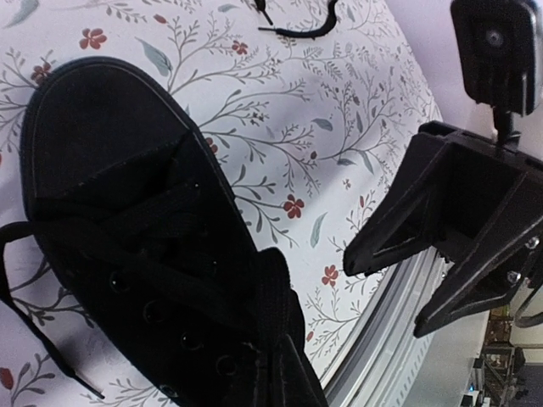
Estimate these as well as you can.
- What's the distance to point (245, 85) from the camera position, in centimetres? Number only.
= 19.0
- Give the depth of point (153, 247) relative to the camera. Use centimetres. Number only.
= 9.3
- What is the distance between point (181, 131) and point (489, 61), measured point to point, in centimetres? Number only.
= 13.2
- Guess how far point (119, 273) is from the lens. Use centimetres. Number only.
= 8.6
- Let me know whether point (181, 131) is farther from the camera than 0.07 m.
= yes
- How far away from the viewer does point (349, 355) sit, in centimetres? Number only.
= 21.9
